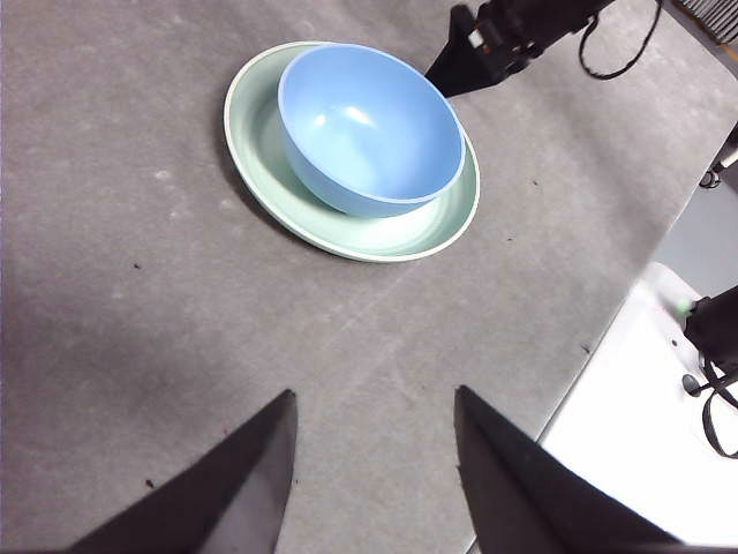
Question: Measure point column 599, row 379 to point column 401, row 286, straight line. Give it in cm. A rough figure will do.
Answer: Close to 17 centimeters.

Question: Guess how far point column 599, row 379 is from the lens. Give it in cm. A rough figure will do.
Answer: Around 41 centimeters.

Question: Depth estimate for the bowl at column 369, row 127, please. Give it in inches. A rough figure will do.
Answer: The depth is 17 inches.

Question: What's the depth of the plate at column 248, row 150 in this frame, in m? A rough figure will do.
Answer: Maybe 0.36 meters.

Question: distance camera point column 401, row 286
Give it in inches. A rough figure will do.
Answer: Maybe 15 inches.

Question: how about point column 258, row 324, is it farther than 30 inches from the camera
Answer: Nope.

